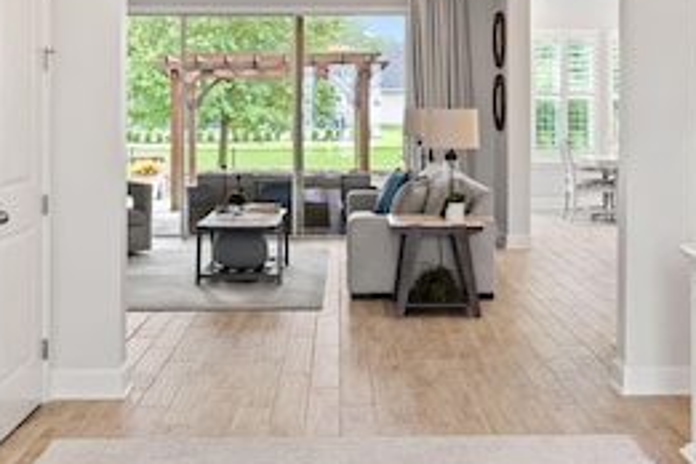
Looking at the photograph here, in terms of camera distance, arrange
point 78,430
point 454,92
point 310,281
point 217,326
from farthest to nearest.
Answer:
point 454,92 > point 310,281 > point 217,326 > point 78,430

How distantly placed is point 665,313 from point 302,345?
2.00 meters

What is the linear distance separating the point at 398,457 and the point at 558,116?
9424 mm

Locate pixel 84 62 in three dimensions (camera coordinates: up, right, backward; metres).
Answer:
(0.76, -1.19, -4.62)

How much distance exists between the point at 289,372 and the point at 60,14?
2.05m

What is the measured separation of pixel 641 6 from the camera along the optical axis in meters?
4.63

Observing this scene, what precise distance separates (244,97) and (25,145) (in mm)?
6907

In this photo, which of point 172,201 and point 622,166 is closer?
point 622,166

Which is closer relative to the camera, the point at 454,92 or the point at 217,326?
the point at 217,326

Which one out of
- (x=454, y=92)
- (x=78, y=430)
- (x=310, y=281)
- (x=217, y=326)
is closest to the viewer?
(x=78, y=430)

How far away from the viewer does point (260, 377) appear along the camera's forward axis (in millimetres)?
5160

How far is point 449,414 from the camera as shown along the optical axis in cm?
453

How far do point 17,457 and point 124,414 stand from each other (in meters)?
0.61

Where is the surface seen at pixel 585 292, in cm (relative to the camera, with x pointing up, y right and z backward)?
(-41, 168, -742)

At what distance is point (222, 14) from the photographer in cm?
1035

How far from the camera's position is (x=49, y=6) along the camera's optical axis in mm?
4497

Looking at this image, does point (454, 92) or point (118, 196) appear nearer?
point (118, 196)

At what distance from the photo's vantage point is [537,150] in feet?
42.3

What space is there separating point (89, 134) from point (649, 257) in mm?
2615

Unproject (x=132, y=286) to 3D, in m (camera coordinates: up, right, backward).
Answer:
(-0.38, -1.55, -7.56)

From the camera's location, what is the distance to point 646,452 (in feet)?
13.3

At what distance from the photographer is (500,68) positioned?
33.2ft

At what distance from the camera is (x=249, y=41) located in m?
10.9
